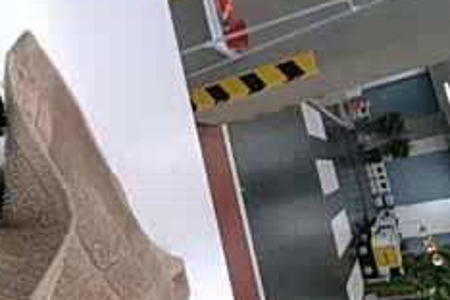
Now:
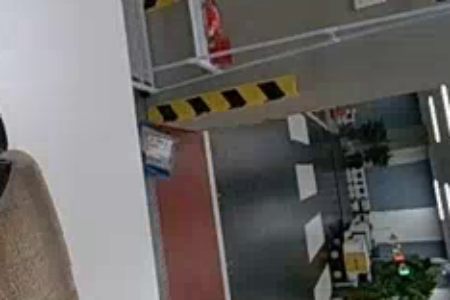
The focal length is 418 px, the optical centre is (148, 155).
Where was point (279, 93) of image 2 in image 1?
[299, 71]
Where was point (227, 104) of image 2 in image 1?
[246, 89]
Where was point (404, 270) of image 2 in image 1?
[438, 260]
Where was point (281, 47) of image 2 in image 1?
[297, 24]
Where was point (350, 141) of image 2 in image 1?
[367, 136]
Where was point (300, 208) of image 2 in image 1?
[325, 203]
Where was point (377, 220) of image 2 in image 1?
[402, 214]
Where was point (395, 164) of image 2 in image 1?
[416, 154]
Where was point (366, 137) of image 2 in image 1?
[383, 131]
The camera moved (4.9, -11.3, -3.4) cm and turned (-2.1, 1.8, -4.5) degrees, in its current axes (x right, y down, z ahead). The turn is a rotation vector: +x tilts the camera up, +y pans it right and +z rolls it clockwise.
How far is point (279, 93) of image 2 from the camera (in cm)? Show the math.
Same point in image 1: (299, 71)
Lens distortion: small
Corrected for the turn = (299, 71) rotated by (2.1, -1.8, 4.5) degrees = (292, 68)
Parallax in y = 68 − 93 = -25 px
Pixels from centre = 68 − 155 = -87 px
Depth = (focal length × move down − pixels from centre × move ahead) ÷ parallax = (418 × (-11.3) − (-87) × (-3.4)) ÷ (-25) = (-4723.4 − 295.8) ÷ (-25) = -5019.2 ÷ (-25) = 200.8 cm
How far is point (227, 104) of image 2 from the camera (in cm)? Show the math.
Same point in image 1: (246, 89)
Lens distortion: small
Corrected for the turn = (246, 89) rotated by (2.1, -1.8, 4.5) degrees = (238, 81)
Parallax in y = 81 − 104 = -23 px
Pixels from centre = 81 − 155 = -74 px
Depth = (focal length × move down − pixels from centre × move ahead) ÷ parallax = (418 × (-11.3) − (-74) × (-3.4)) ÷ (-23) = (-4723.4 − 251.6) ÷ (-23) = -4975 ÷ (-23) = 216.3 cm
